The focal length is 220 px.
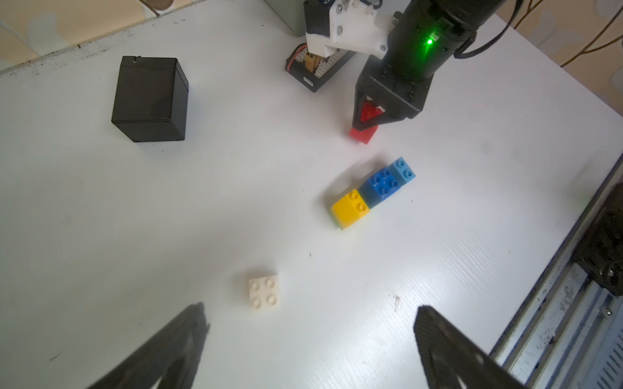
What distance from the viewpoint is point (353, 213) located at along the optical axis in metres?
0.267

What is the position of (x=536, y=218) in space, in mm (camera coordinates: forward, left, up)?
(340, -355, -38)

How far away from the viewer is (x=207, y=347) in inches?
9.45

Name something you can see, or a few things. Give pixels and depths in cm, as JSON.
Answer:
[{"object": "cream-white square plastic brick", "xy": [265, 291], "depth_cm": 22.9}, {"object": "blue square brick", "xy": [381, 185], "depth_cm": 26.8}, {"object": "light-blue square brick", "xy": [403, 168], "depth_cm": 28.5}, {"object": "yellow square brick", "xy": [350, 209], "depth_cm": 26.8}, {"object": "black rectangular box", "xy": [150, 98], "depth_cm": 27.8}]

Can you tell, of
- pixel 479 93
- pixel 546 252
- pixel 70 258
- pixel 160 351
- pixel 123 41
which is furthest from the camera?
pixel 479 93

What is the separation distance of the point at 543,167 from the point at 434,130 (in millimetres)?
198

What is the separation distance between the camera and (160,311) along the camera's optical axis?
9.67 inches

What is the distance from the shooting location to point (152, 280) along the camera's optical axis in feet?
0.835

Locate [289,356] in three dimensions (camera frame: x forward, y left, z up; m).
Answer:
(0.246, 0.024, -0.174)

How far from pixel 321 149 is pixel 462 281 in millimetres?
261

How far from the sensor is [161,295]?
25.1 cm

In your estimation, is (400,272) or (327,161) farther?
(327,161)

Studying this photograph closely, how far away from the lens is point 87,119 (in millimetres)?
309

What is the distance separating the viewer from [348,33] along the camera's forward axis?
0.233 metres

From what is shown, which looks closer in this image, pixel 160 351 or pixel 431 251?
pixel 160 351

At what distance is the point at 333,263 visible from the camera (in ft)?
0.930

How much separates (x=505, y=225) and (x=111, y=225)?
0.545m

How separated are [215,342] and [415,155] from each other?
36.5cm
